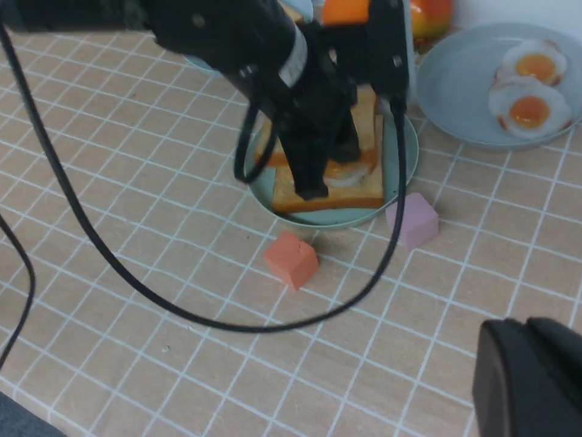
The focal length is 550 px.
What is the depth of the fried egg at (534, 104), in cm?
55.0
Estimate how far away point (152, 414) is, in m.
0.489
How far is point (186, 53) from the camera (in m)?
0.330
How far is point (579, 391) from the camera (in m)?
0.088
